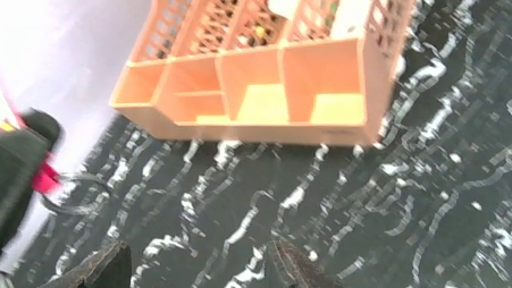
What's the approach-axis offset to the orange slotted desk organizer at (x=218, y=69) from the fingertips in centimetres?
33.8
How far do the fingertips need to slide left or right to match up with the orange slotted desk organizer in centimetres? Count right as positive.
1.1
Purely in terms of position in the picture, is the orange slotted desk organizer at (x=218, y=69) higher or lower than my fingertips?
higher
